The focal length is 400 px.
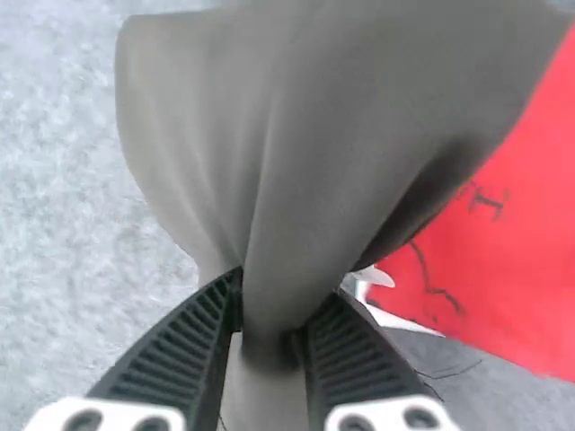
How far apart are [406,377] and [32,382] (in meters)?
0.32

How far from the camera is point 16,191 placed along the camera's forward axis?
0.29m

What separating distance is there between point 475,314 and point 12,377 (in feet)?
1.09

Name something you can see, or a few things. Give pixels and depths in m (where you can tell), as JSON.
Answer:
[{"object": "red shirt", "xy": [503, 224], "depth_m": 0.227}, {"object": "olive shirt", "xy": [315, 135]}]

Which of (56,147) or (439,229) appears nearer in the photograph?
(439,229)

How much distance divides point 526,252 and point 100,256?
27.2 centimetres

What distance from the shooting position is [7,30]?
0.28m

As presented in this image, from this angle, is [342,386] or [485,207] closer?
[342,386]

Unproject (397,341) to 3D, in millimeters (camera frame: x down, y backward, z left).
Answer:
(82, -265, -66)

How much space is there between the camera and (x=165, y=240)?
279 mm

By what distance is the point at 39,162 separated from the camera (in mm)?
284

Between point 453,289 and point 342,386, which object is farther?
point 453,289

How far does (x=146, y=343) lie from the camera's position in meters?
0.09

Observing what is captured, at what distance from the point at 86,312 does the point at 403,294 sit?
0.723 feet

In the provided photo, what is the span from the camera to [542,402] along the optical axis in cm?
25.5

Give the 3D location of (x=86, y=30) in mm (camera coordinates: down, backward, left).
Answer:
(-124, -271, 140)

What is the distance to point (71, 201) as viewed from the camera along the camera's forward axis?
284 millimetres

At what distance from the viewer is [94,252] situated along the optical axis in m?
0.29
